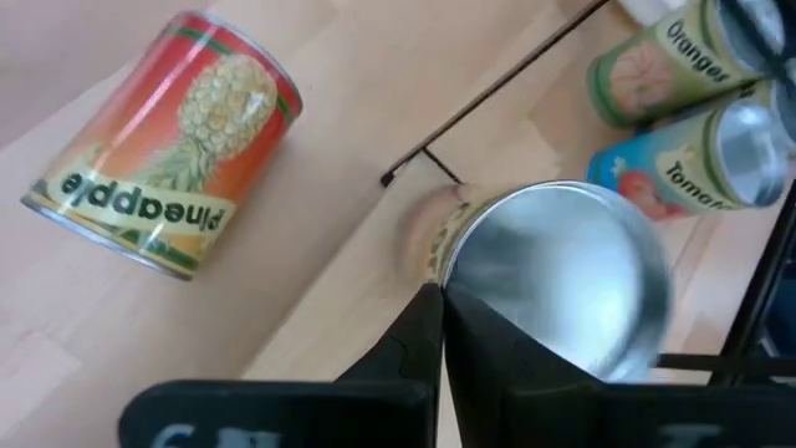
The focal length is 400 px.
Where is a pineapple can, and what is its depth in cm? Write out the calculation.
Location: (163, 162)
Edge pixels: (102, 245), (241, 34)
Apparent size = sqrt((241 - 102)^2 + (245 - 34)^2) = 253 px
Actual size ≈ 9.8 cm
Depth = focal length * actual size / apparent size = 400 * 9.8 / 253 = 15.5 cm
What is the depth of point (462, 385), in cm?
8.3
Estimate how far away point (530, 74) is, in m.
0.310
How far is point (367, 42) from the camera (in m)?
0.260
